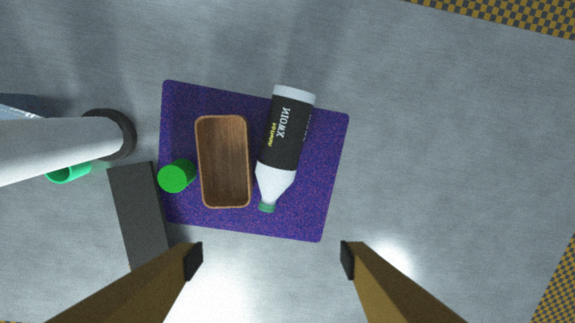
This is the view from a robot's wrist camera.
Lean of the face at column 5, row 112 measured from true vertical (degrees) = 25 deg
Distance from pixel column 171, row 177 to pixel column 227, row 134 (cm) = 12cm
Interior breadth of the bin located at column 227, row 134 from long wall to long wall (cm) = 8cm
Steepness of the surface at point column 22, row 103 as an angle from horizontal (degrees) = 90 deg
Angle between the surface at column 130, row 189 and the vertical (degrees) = 80 deg
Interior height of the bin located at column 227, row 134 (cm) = 5cm
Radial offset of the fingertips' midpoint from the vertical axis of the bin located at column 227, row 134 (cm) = 9cm
